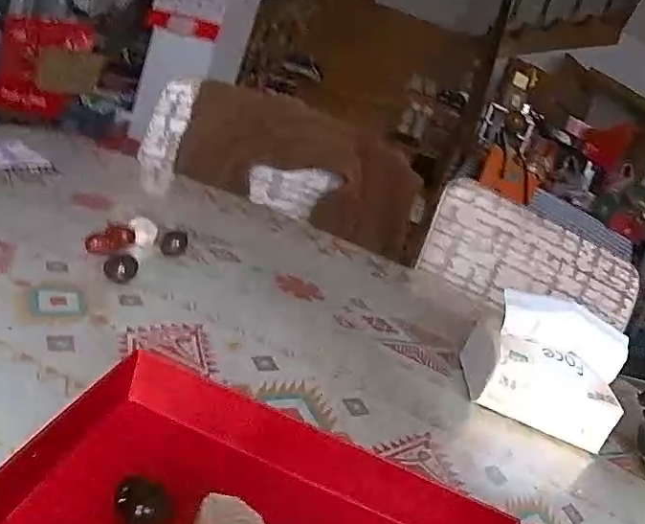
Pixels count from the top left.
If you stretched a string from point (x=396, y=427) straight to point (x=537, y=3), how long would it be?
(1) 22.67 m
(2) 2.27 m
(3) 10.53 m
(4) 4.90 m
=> (4) 4.90 m
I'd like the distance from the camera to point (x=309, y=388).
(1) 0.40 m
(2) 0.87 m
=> (1) 0.40 m
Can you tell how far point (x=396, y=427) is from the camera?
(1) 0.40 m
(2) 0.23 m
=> (1) 0.40 m
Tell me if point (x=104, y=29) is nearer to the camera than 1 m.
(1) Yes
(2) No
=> (2) No
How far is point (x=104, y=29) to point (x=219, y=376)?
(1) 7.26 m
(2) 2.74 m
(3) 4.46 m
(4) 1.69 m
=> (2) 2.74 m
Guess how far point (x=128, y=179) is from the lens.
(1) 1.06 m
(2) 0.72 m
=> (2) 0.72 m
